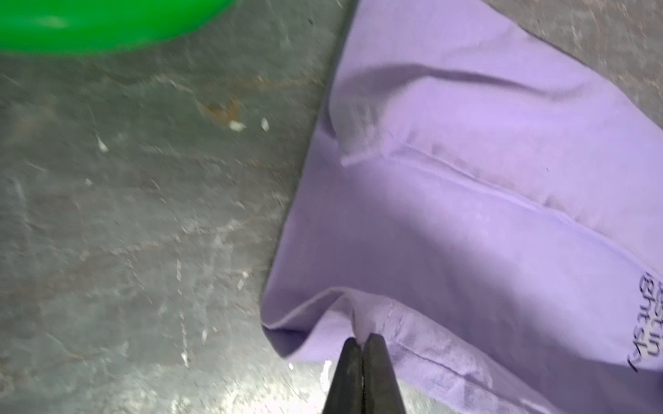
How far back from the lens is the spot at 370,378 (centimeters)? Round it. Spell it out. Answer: Seven centimetres
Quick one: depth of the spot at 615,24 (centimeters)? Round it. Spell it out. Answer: Twenty-two centimetres
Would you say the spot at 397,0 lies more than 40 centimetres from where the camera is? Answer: No
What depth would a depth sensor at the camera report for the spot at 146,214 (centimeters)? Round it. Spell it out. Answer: Sixteen centimetres
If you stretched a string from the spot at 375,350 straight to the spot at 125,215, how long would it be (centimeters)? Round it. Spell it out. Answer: Fourteen centimetres
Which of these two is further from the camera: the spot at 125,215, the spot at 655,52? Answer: The spot at 655,52
